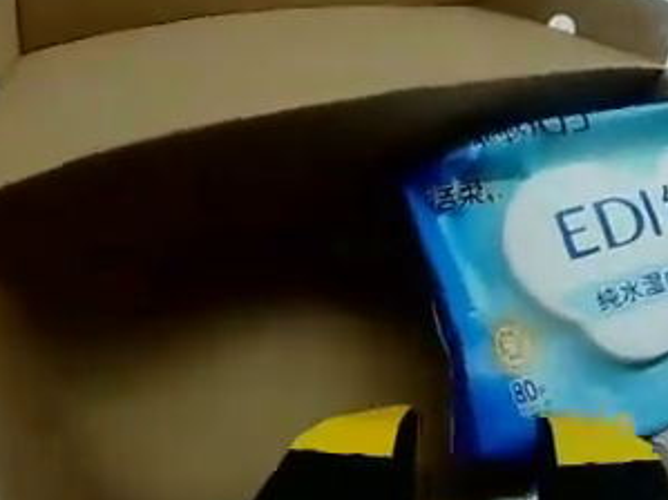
depth of the white cloud label at (637,253)
Measure in centimetres.
Answer: 12.8 cm
Ranking the open brown cardboard shoe box at (188,128) and pixel (421,108) by distance from the camera, which comes out farther?
Answer: pixel (421,108)
What is the Euclidean distance between the open brown cardboard shoe box at (188,128) and the white cloud label at (637,253), in centimetres?
Answer: 13.7 cm
